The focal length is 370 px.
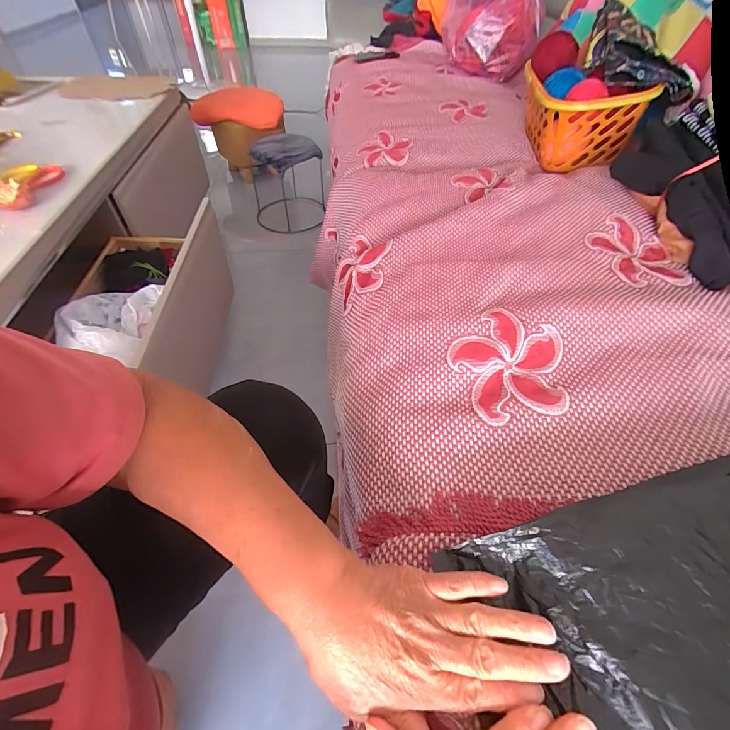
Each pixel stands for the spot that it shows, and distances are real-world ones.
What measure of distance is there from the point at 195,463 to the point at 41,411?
9.6cm

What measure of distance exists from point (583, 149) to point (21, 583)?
3.381 feet

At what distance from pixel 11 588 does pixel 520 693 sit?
29.3 cm

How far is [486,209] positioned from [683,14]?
0.78 m

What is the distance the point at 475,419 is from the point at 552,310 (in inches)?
7.36

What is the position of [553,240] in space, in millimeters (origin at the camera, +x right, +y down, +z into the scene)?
(282, -187, 547)

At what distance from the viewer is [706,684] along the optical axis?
0.22 meters

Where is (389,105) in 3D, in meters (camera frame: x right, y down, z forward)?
(0.075, -0.779, 1.095)

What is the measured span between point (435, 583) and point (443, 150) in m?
0.83

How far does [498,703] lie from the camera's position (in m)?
0.23

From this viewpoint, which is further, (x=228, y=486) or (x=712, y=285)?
(x=712, y=285)

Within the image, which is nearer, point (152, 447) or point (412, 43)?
point (152, 447)

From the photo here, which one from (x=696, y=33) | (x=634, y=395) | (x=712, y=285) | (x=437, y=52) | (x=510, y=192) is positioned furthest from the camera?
(x=437, y=52)

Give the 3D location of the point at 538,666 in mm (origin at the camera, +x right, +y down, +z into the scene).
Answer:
(108, 188, 228)

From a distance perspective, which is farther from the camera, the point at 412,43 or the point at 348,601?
the point at 412,43

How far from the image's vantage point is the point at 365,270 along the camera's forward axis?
1.866ft

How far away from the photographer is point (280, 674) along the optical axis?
0.59 m

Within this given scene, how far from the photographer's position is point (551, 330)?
43.0 centimetres

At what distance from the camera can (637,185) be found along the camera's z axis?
623 mm

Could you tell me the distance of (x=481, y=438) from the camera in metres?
0.36

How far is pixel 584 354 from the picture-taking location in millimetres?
409

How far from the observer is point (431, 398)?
1.317ft

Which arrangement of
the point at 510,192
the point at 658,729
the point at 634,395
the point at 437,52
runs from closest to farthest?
the point at 658,729, the point at 634,395, the point at 510,192, the point at 437,52
